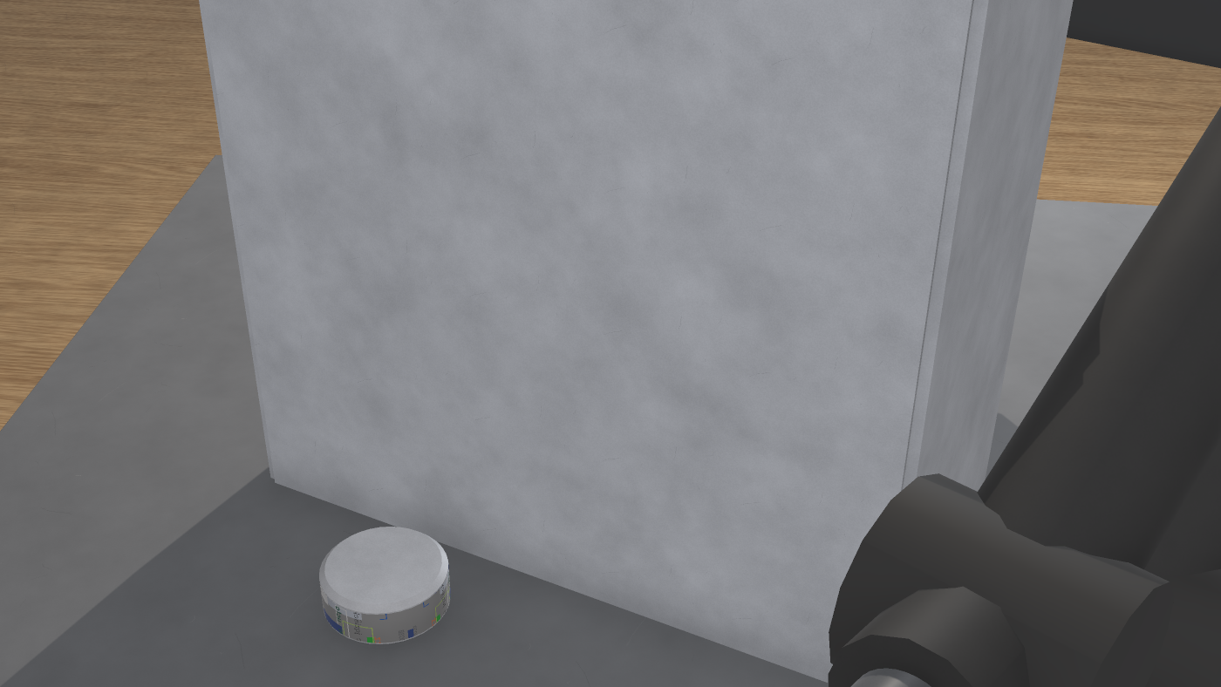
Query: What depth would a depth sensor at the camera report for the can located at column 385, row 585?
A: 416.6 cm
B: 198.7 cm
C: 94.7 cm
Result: C
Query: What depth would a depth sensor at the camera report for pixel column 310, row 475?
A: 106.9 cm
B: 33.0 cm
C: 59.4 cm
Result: A
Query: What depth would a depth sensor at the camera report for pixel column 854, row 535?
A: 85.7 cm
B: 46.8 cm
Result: A
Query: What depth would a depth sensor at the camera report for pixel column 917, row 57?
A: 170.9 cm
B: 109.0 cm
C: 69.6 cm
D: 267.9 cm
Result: C
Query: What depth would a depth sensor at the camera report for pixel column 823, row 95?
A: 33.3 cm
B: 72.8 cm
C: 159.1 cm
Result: B
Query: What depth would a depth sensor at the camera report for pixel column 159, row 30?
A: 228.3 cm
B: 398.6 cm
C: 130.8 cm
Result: B
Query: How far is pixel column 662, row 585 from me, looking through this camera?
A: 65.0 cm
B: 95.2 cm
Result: B
